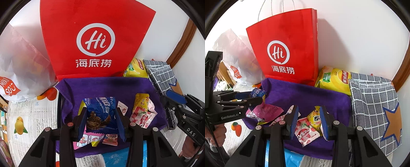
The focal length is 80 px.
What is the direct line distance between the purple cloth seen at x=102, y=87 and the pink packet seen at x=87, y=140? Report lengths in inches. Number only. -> 6.7
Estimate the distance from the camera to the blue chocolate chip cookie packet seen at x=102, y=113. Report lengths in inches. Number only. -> 4.1
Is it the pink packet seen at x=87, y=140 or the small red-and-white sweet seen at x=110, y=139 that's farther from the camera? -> small red-and-white sweet
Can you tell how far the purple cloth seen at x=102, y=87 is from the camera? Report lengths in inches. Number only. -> 10.1
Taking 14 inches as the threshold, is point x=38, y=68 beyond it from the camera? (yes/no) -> no
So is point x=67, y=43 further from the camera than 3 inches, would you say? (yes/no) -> yes
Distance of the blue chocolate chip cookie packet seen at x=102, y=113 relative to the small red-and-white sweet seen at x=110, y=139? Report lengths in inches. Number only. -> 4.2
